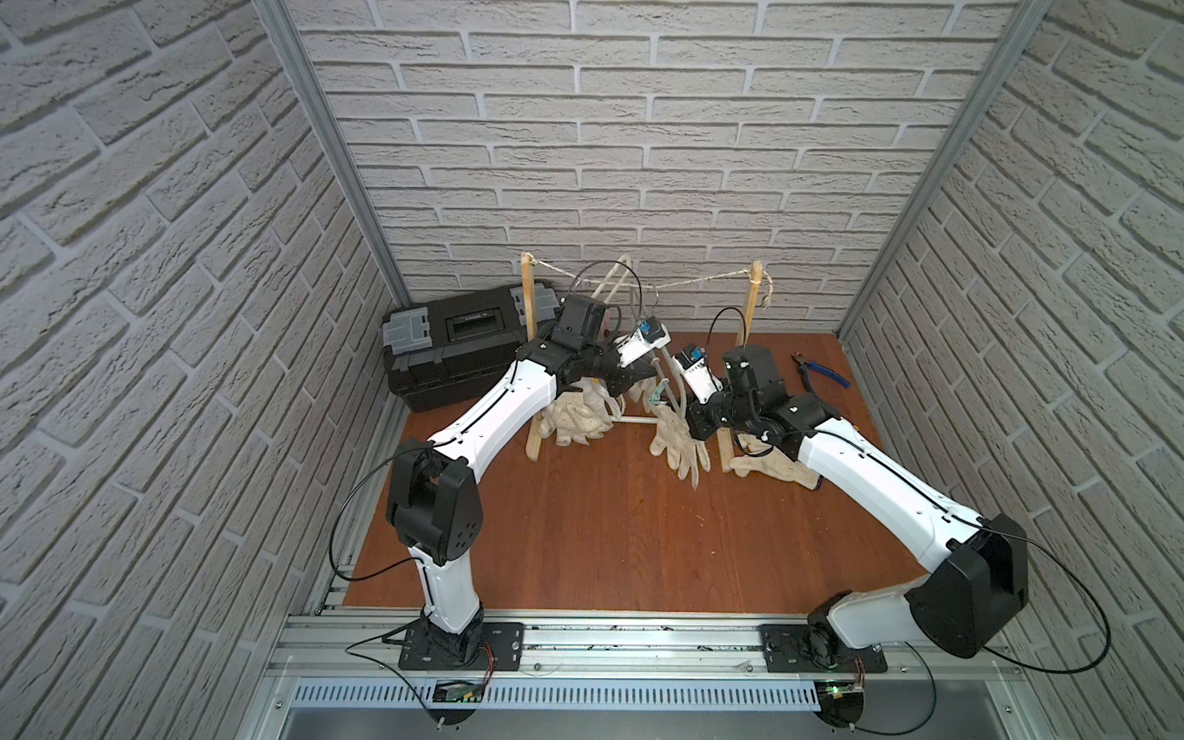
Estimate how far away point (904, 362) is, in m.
1.020
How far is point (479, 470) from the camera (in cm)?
50.2
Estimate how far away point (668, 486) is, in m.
0.946
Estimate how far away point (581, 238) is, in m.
1.056
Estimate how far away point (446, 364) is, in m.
0.955
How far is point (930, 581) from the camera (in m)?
0.436
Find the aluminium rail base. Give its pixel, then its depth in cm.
(655, 678), 72.7 cm
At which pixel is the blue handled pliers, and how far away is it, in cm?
(804, 365), 114.0 cm
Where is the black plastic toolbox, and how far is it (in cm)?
(448, 355), 95.0 cm
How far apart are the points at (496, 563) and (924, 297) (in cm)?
103.8
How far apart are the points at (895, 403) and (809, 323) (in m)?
0.313
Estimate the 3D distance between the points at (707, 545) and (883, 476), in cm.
45.5
